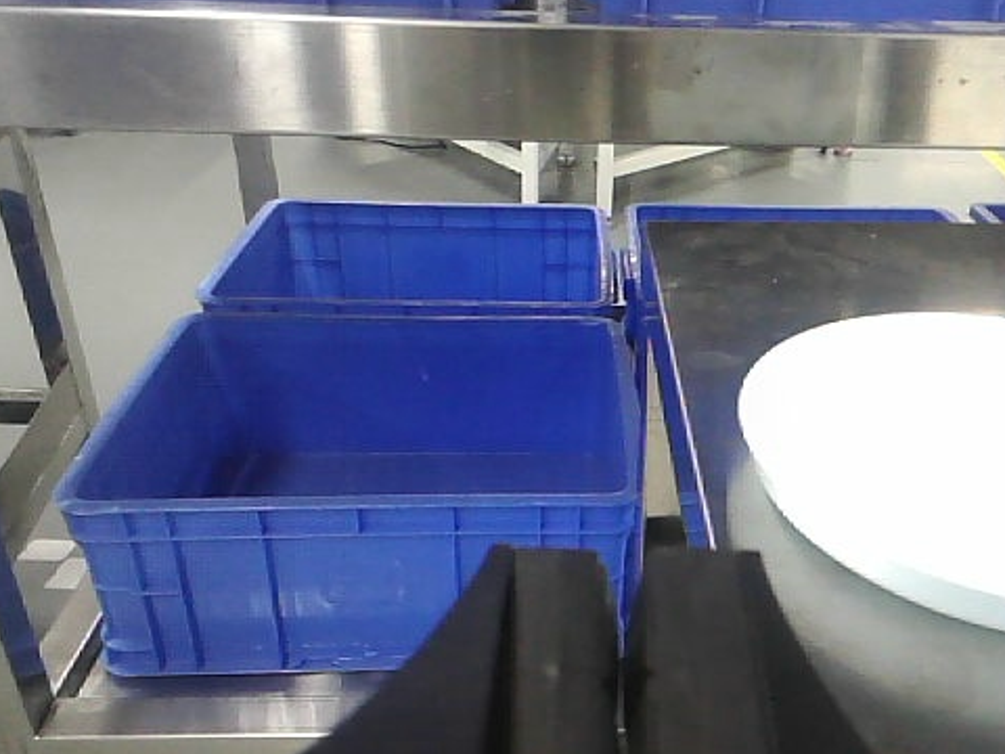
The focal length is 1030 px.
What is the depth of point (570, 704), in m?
0.09
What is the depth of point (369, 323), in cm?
107.9
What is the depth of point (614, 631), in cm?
10.3
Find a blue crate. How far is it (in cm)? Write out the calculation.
Location: (354, 535)
Opposite edges: (57, 494), (639, 494)
Size in pixels = 639 - 57 = 582 px
True size ≈ 41.7 cm
Depth = focal length * true size / size in pixels = 1030 * 41.7 / 582 = 73.8 cm
